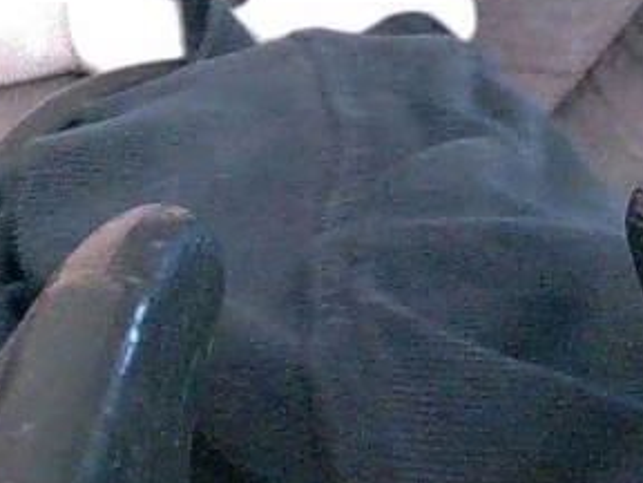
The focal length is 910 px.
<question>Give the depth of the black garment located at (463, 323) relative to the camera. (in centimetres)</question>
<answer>11.8 centimeters.</answer>
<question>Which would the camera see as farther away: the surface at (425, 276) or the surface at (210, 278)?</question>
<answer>I think the surface at (425, 276).</answer>
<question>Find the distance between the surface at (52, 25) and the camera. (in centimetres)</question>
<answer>Roughly 69.8 centimeters from the viewpoint.</answer>
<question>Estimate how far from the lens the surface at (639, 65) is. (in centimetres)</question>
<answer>Somewhere near 94.4 centimeters.</answer>
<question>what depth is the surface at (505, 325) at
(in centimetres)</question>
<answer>The depth is 11.8 centimeters.</answer>
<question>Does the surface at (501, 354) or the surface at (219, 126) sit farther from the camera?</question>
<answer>the surface at (219, 126)</answer>
